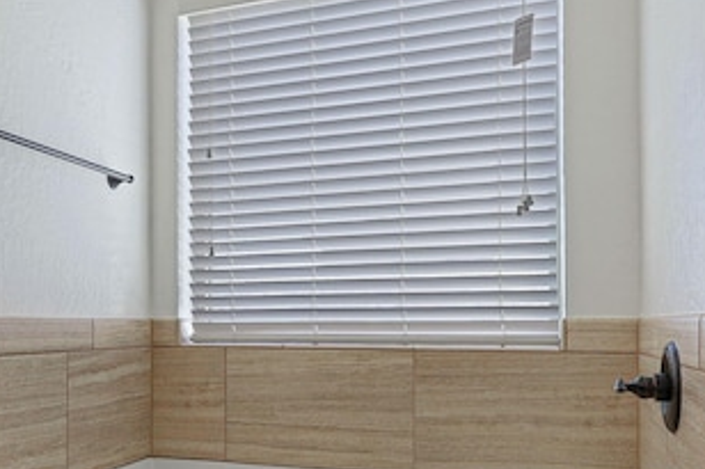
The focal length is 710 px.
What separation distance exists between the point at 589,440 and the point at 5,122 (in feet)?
5.29

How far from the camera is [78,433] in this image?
1789 millimetres

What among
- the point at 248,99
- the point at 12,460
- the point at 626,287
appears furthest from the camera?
the point at 248,99

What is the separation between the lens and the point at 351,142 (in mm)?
2095

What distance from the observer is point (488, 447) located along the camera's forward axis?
72.9 inches

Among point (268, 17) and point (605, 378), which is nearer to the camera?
point (605, 378)

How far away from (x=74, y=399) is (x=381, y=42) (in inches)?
51.1

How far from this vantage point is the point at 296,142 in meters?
2.15

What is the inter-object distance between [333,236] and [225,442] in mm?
687

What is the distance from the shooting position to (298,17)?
2.20 m

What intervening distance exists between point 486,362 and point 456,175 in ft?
1.69

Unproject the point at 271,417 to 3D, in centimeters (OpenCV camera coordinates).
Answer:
(-24, 53, 201)

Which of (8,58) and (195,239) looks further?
(195,239)

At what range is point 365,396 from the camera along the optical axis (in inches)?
76.8

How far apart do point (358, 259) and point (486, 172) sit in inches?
16.5

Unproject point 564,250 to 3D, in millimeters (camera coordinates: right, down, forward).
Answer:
(542, 50, 1898)

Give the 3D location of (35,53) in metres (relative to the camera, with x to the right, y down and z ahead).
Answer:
(-0.78, -0.44, 1.77)

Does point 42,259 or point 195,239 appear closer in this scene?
point 42,259

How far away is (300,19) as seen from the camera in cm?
219

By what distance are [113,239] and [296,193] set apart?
55 cm

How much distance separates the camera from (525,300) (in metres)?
1.91

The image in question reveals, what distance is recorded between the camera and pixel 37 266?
1707mm

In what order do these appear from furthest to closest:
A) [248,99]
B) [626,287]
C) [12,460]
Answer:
[248,99], [626,287], [12,460]
